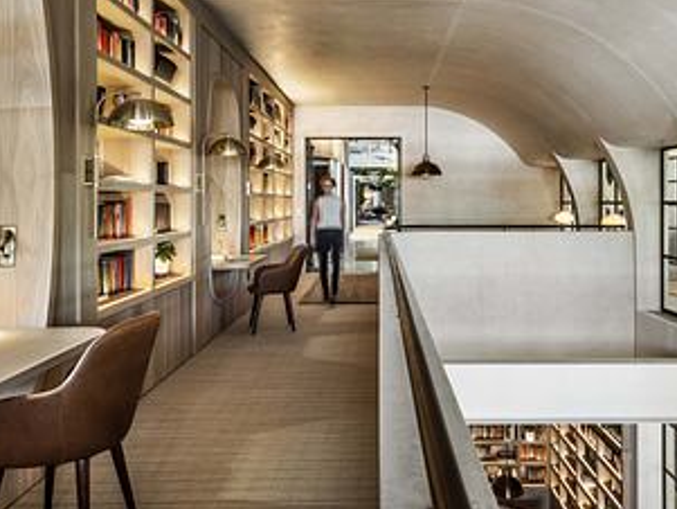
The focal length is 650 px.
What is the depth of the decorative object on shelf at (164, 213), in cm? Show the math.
Edge pixels: (162, 192), (163, 233)
True span ≈ 35.5 cm
Apparent span = √((163 - 162)² + (233 - 192)²) = 41 px
Distance = focal length × true span / apparent span = 650 × 35.5 / 41 = 562.8 cm
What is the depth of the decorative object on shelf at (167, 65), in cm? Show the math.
Edge pixels: (164, 46), (162, 80)
True span ≈ 28.4 cm
Apparent span = √((164 - 162)² + (80 - 46)²) = 34 px
Distance = focal length × true span / apparent span = 650 × 28.4 / 34 = 542.9 cm
